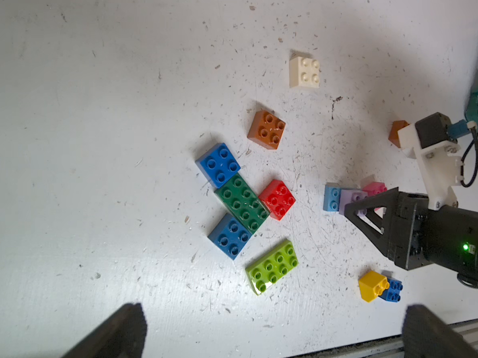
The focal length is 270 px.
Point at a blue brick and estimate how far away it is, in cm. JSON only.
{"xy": [217, 164], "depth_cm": 26.6}
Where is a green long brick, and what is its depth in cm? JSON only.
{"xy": [236, 195], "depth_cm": 28.8}
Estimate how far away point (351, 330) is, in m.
0.403
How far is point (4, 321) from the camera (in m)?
0.206
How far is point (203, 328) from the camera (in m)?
0.287
